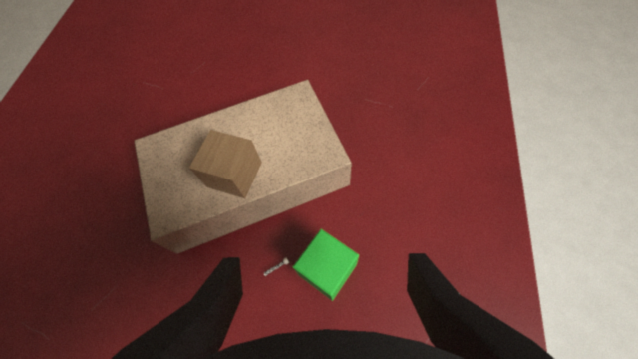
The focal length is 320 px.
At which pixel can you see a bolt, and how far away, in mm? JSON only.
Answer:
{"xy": [275, 267], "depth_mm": 247}

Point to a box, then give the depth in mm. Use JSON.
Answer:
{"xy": [277, 184], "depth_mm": 235}

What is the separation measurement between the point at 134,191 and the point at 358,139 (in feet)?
0.692

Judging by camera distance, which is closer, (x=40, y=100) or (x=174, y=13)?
(x=40, y=100)

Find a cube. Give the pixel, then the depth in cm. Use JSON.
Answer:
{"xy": [226, 164], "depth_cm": 20.8}

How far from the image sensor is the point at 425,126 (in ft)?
0.983

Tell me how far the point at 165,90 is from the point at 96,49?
0.119m

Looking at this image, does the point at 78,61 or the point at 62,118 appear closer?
the point at 62,118

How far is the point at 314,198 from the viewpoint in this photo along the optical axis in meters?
0.272

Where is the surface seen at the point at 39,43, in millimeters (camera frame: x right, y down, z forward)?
(-1541, -750, 1740)

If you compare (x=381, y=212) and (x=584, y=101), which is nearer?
(x=381, y=212)

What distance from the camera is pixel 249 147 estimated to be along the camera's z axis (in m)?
0.215

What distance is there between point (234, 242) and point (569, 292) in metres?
1.240

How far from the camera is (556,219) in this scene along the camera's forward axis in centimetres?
115.6

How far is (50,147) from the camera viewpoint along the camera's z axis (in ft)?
1.029

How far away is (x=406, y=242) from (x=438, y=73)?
185 millimetres

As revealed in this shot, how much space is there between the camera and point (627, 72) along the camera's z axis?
1.430 metres

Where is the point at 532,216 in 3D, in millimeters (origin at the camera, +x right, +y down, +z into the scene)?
(789, 138, 1166)

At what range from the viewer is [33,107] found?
1.109ft

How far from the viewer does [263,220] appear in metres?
0.267

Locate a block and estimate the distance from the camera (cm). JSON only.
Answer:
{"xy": [326, 264], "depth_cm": 21.2}
